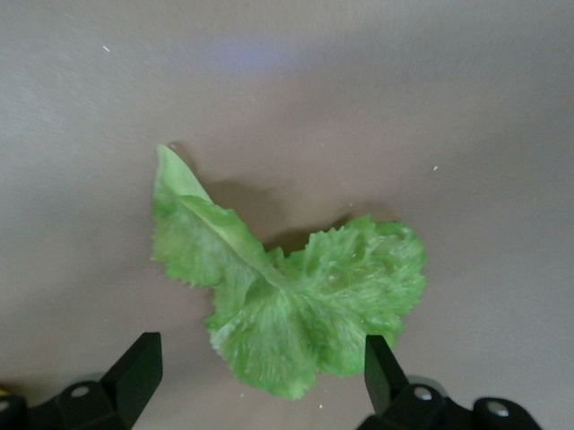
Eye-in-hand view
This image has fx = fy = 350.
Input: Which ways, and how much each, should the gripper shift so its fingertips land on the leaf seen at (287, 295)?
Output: right 1.0 cm, then up 1.3 cm, then forward 2.9 cm
